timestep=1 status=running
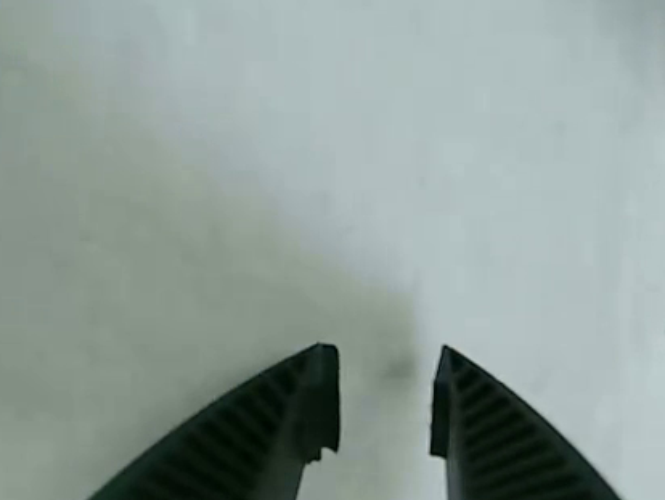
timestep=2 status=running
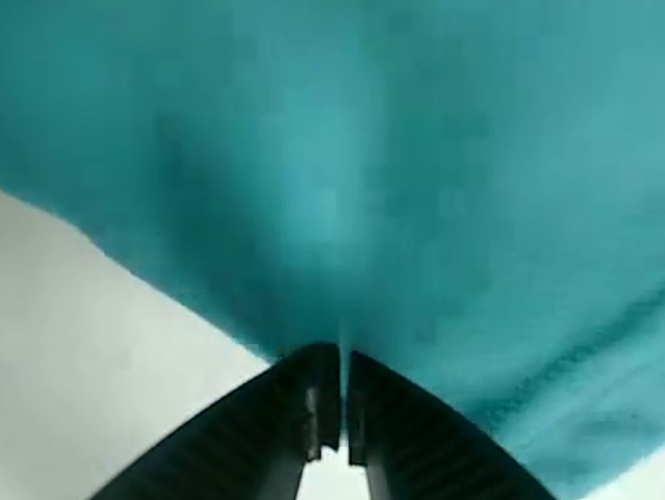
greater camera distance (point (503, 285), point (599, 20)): point (503, 285)
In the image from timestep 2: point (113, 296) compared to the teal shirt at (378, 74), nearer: the teal shirt at (378, 74)
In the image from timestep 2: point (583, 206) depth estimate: 5 in
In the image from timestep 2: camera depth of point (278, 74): 5 in
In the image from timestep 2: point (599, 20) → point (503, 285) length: 2 in
